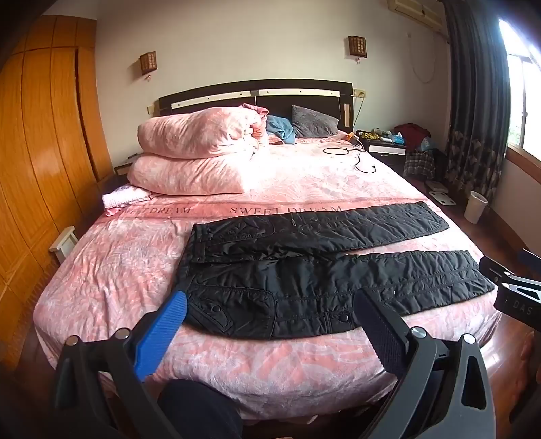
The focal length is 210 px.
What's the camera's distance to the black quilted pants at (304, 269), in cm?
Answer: 49.6cm
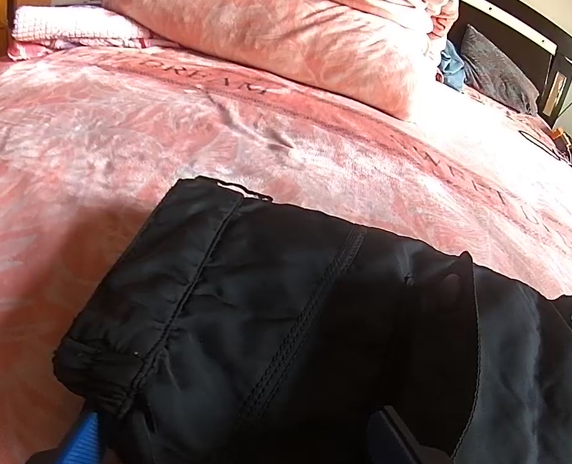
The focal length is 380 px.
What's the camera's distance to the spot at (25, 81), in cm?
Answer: 41.3cm
